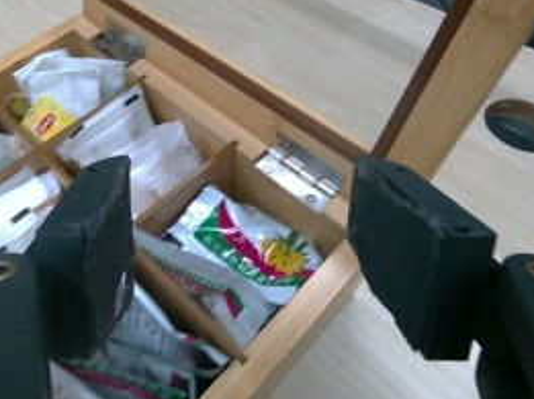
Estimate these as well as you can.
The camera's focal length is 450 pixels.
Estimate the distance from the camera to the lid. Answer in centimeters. 17.7
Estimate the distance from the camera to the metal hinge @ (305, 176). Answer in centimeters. 20.4
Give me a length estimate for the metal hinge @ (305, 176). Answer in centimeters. 3.7
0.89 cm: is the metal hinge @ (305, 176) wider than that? yes
